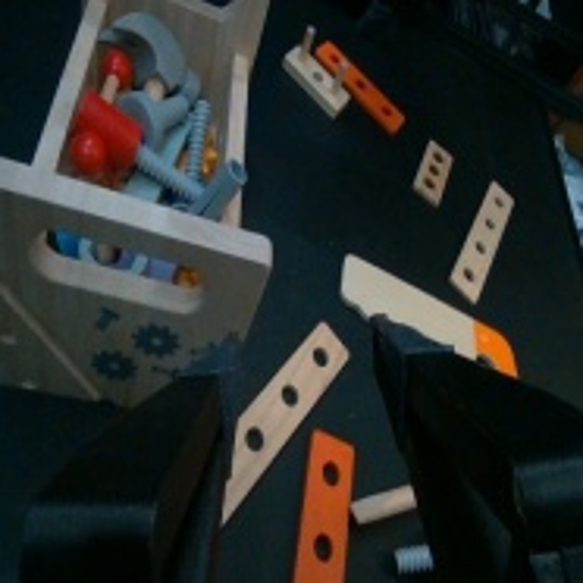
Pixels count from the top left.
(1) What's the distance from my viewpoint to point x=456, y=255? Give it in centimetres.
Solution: About 49.2 cm.
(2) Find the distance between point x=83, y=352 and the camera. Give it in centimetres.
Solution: I'd say 27.1 cm.
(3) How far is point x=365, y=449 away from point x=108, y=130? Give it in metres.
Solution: Somewhere around 0.240 m.
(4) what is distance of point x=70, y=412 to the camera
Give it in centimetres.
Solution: Maybe 30.2 cm.
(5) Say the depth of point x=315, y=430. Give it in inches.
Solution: I'd estimate 13.9 in.
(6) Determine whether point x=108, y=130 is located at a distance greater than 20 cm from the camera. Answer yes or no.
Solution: yes
